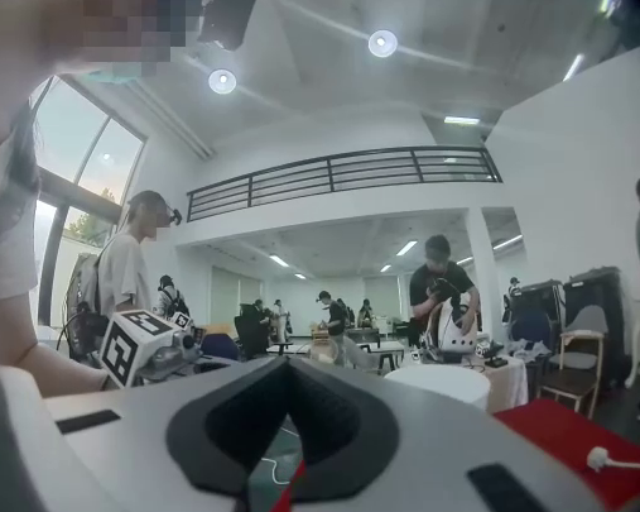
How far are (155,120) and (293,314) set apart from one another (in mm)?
6157

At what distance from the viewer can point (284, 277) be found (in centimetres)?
616.0

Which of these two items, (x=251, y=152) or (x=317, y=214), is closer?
(x=317, y=214)

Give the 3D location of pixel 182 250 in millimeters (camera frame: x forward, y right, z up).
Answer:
(3301, -2781, 134)

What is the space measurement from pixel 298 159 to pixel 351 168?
0.996 m

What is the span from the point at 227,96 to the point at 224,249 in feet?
11.318

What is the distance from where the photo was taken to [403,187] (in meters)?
2.819

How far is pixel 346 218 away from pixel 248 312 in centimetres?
191.7

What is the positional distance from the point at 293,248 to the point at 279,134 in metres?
2.569

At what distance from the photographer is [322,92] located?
339.5cm

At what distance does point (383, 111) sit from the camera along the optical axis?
11.407 ft

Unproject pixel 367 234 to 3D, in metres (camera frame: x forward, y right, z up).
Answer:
(3.956, 0.997, 0.447)

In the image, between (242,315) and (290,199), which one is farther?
(290,199)

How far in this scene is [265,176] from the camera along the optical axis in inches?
134.19

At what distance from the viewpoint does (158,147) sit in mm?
2720

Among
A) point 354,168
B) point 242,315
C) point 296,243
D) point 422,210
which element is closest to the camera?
point 242,315

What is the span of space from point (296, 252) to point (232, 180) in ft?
7.430

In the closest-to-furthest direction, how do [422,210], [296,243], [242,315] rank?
[242,315] → [422,210] → [296,243]

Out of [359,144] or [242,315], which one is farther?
[359,144]

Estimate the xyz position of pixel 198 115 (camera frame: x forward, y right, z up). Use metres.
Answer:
(3.147, -2.512, 3.118)

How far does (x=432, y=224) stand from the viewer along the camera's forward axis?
3657mm

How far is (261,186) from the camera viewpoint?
11.070 feet

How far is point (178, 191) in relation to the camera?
326.8 cm
